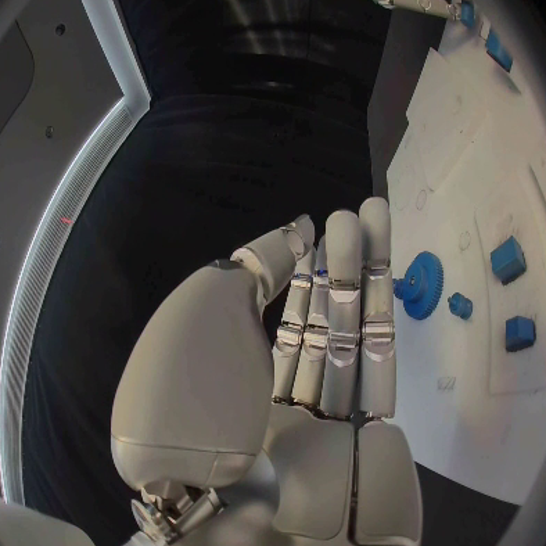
- camera-to-point (155, 301) distance: 59.8 centimetres
- depth reading for point (402, 165): 27.2 centimetres
- viewer distance to point (139, 153): 84.7 centimetres
- point (104, 166) distance from viewpoint: 84.5 centimetres
- point (165, 219) camera distance: 69.9 centimetres
- point (201, 165) depth value: 77.8 centimetres
- depth at point (340, 190): 71.9 centimetres
